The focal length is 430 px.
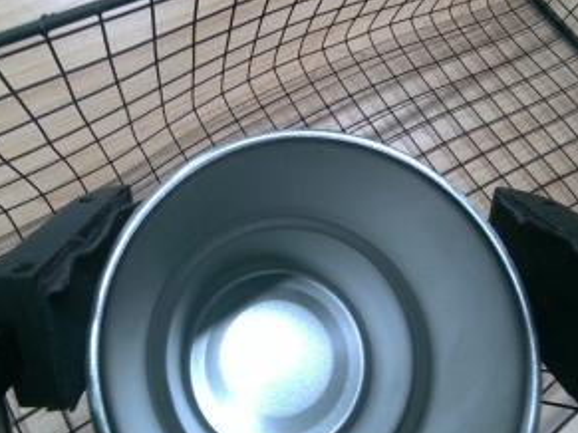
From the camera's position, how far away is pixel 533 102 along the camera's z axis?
0.700 feet

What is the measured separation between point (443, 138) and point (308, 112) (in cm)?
6.3

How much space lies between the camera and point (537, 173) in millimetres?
198

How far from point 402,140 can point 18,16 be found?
0.593 feet

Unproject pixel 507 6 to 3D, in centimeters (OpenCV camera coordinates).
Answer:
(11.9, -11.4, 23.4)

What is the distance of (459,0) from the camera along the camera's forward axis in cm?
23.0

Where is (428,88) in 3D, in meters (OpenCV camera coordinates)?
(0.066, -0.061, 0.206)

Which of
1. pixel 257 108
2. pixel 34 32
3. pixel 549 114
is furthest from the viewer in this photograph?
pixel 549 114

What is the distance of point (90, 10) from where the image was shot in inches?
3.78

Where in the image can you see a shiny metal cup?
[314, 306]

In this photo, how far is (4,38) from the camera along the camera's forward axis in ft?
0.296

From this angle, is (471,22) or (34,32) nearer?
(34,32)

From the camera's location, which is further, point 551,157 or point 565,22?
point 565,22

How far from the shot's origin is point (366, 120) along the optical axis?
196 millimetres

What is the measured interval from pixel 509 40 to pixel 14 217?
245mm

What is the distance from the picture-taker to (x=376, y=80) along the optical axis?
0.668ft

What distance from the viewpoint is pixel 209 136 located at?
0.181m

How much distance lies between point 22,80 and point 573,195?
24.8 cm
